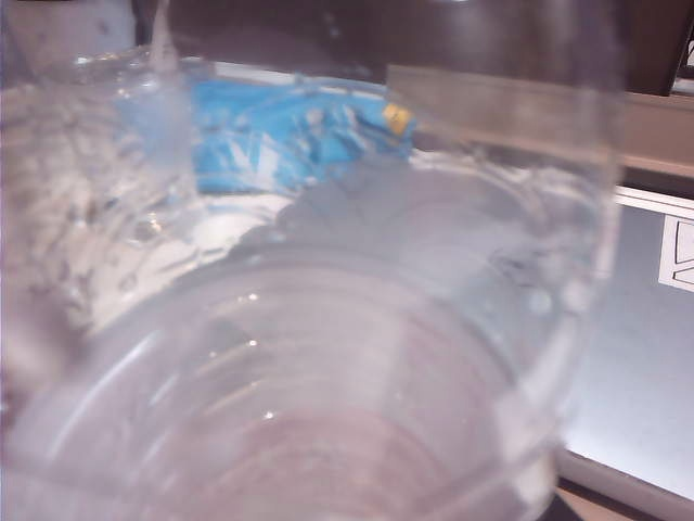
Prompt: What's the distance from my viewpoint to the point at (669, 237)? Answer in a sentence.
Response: The depth of the point at (669, 237) is 11.9 in.

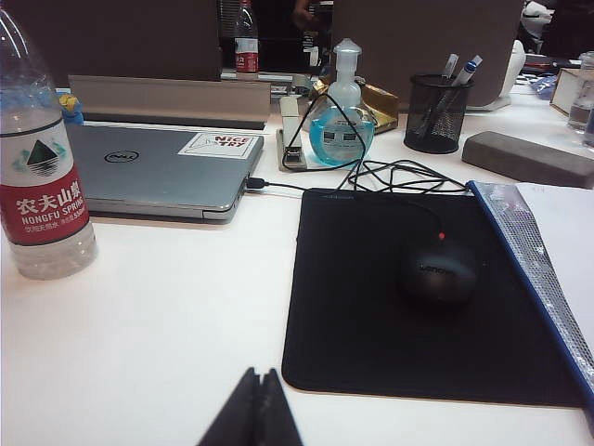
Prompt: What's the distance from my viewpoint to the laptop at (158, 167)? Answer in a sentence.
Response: The depth of the laptop at (158, 167) is 20.0 in.

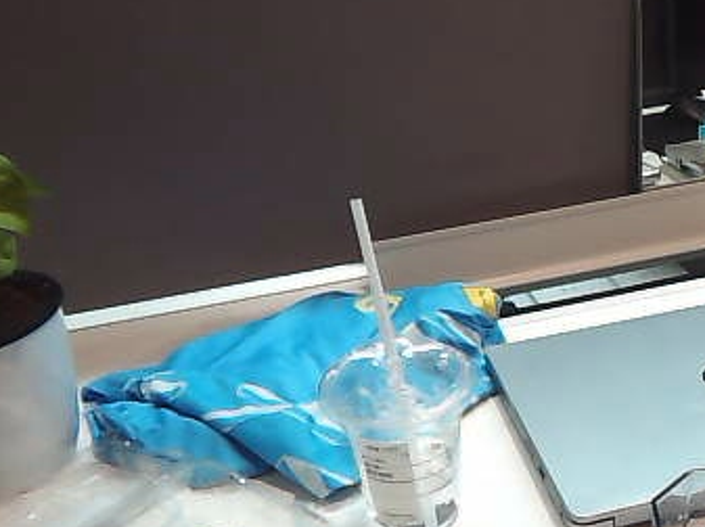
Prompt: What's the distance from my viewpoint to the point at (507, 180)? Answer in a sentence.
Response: The depth of the point at (507, 180) is 36.6 in.

